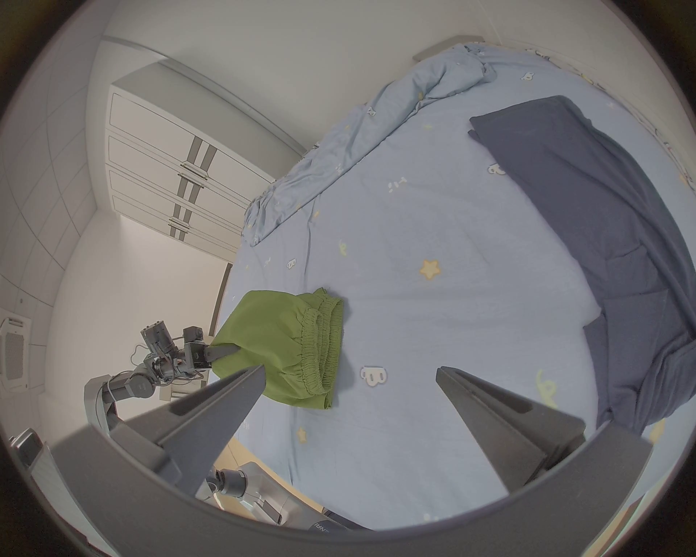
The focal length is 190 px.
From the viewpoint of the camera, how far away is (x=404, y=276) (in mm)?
319

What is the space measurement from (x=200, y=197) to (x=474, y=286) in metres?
1.91

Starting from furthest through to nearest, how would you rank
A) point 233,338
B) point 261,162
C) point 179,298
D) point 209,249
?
point 179,298 → point 209,249 → point 261,162 → point 233,338

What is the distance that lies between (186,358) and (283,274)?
1.332 feet

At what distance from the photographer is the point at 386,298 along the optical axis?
1.076 feet

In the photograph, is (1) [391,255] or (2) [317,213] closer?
(1) [391,255]

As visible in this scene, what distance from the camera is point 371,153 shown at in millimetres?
546

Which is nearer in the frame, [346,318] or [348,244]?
[346,318]

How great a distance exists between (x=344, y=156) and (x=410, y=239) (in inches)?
17.62

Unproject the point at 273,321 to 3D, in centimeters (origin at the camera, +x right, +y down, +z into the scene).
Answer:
(-13.5, 7.8, 32.9)

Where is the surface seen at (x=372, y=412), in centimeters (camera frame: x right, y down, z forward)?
(4.1, 21.4, 26.3)

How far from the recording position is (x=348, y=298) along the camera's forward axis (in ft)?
1.27

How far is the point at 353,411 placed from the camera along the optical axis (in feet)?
0.93

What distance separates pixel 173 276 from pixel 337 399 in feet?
12.63

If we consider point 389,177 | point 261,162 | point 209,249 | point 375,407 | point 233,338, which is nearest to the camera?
point 375,407

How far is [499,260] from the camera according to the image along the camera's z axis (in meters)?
0.22

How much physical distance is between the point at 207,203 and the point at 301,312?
1.69m

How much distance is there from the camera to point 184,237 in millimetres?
1736

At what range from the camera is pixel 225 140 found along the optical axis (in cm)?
93.6

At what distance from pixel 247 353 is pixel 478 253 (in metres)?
0.43

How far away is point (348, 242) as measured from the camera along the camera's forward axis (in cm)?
45.5

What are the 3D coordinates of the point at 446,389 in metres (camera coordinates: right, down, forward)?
(0.048, 0.053, 0.076)

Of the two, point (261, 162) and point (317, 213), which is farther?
point (261, 162)
